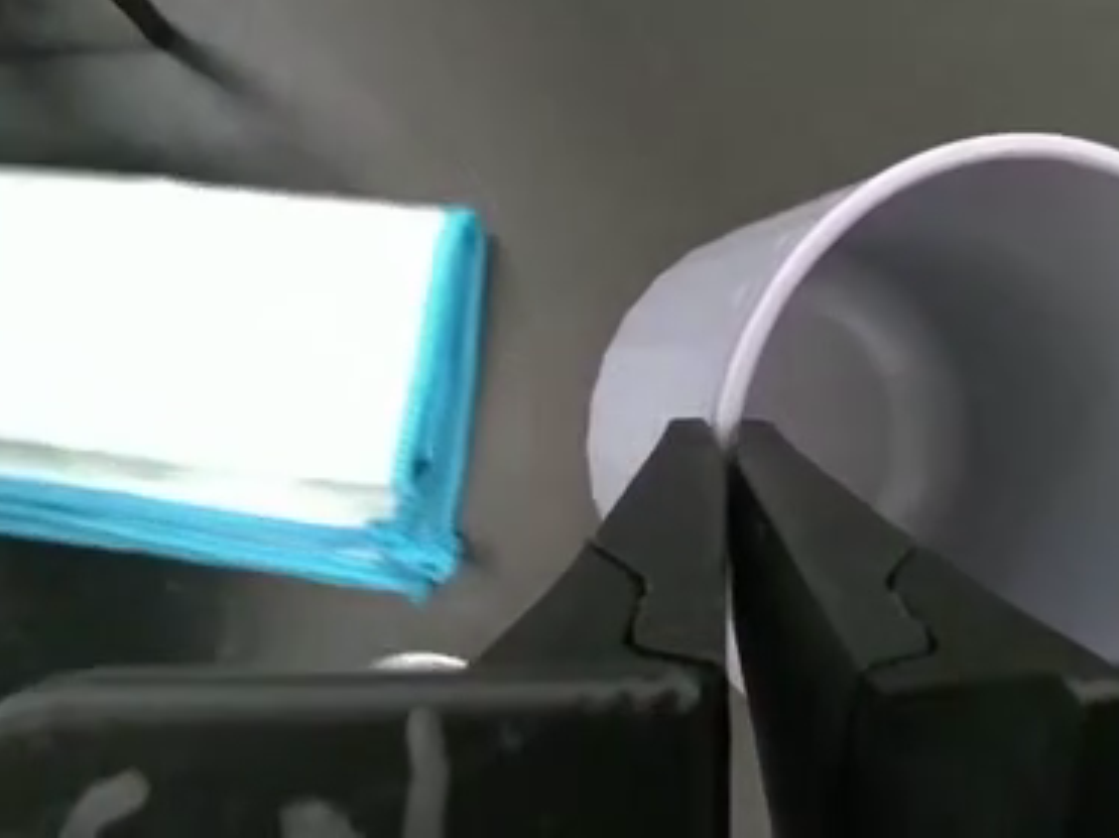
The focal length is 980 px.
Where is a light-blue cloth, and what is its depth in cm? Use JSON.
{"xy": [125, 364], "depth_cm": 26.9}
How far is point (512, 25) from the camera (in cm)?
30.3
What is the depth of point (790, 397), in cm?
18.8
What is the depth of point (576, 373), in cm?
27.7
